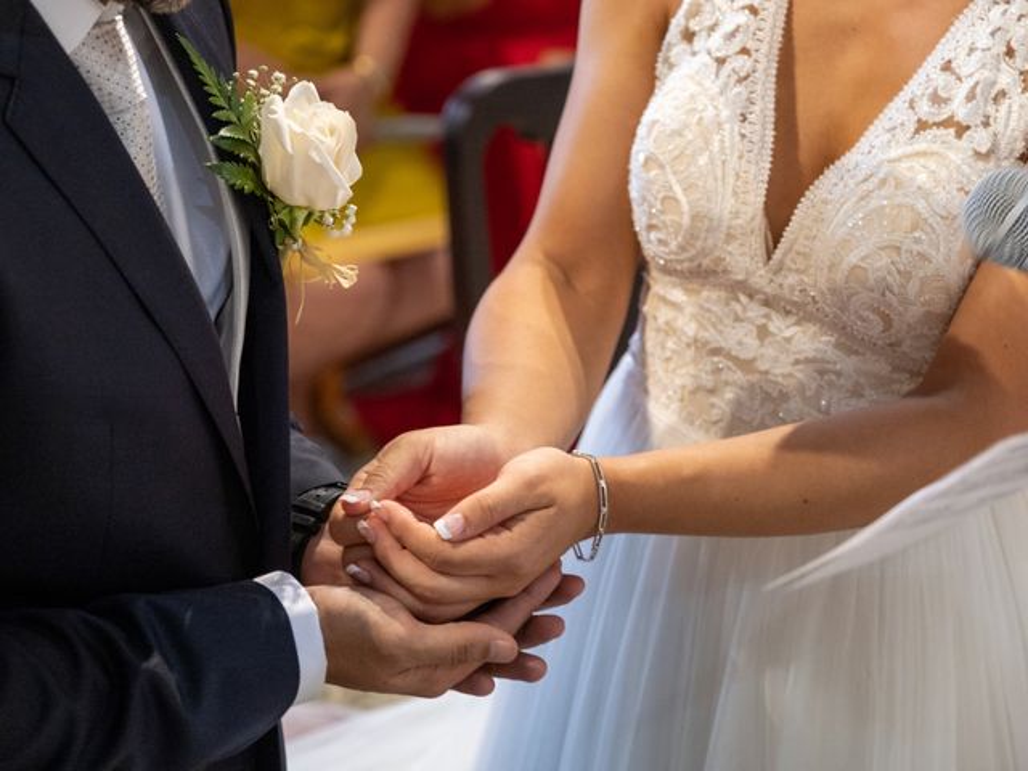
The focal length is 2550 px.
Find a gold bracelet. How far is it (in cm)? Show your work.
Position in the image: (603, 508)
Edge pixels: (591, 561), (595, 456)
Apparent size = sqrt((595 - 591)^2 + (561 - 456)^2) = 105 px
True size: about 7.1 cm
Distance = focal length * true size / apparent size = 2550 * 7.1 / 105 = 172.4 cm
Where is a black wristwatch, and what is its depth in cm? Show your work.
Position in the image: (310, 518)
Edge pixels: (293, 574), (333, 482)
Apparent size = sqrt((333 - 293)^2 + (574 - 482)^2) = 100 px
True size: about 6.7 cm
Distance = focal length * true size / apparent size = 2550 * 6.7 / 100 = 170.8 cm
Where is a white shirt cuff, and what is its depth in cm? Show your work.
Position in the image: (301, 632)
Edge pixels: (281, 571), (317, 697)
Apparent size = sqrt((317 - 281)^2 + (697 - 571)^2) = 131 px
True size: about 8.0 cm
Distance = focal length * true size / apparent size = 2550 * 8.0 / 131 = 155.7 cm
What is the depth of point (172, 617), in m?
1.494
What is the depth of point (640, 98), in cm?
192.9
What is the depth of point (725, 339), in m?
1.878
